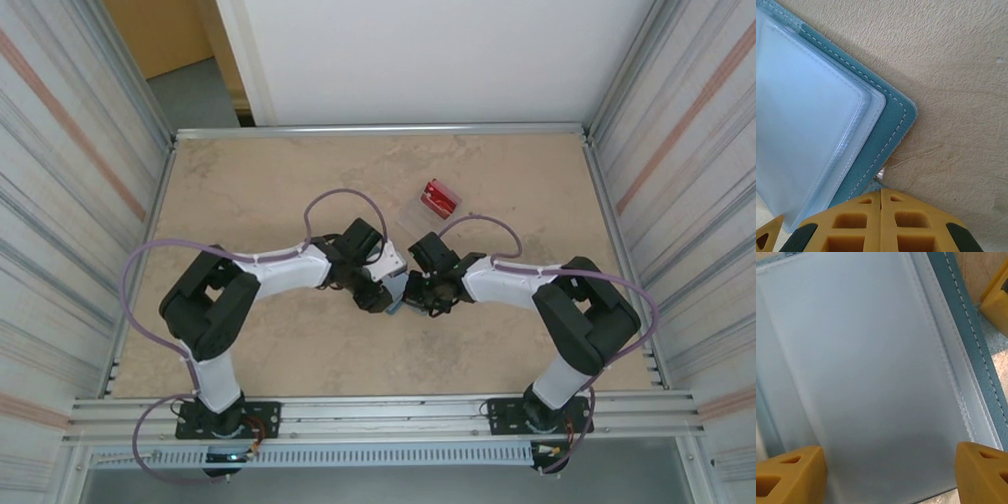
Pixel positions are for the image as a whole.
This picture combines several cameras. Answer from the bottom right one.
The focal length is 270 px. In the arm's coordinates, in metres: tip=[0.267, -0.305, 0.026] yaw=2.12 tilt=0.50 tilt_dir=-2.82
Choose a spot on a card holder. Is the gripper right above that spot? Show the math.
Card holder: at (875, 366)
Spot straight below the gripper: (886, 451)
Offset right in the image ≈ -0.004 m
Offset up in the image ≈ 0.030 m
Image right, in the arm's axes = (cos(yaw), sin(yaw)) = (cos(2.12), sin(2.12)) = (-0.522, 0.853)
Image up, in the arm's axes = (-sin(yaw), cos(yaw)) = (-0.853, -0.522)
Move = offset right × image right + offset up × image up = -0.004 × (-0.522, 0.853) + 0.030 × (-0.853, -0.522) = (-0.024, -0.019) m
Target = tip + move = (0.267, -0.305) + (-0.024, -0.019) = (0.243, -0.324) m
Distance to move = √((-0.024)² + (-0.019)²) = 0.031 m
Lined up (within 0.02 m)? 0.031 ≥ 0.02, so no
